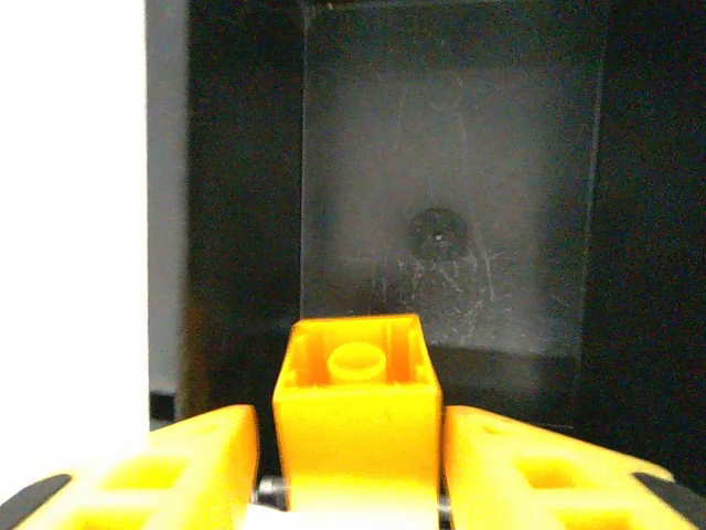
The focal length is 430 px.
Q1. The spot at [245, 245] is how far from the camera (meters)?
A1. approximately 0.112 m

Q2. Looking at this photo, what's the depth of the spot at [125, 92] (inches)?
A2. approximately 6.7 in

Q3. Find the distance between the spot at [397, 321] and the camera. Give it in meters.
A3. approximately 0.108 m

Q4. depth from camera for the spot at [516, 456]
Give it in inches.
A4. approximately 2.7 in

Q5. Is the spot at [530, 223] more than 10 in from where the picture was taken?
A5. no

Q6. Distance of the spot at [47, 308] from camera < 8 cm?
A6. no

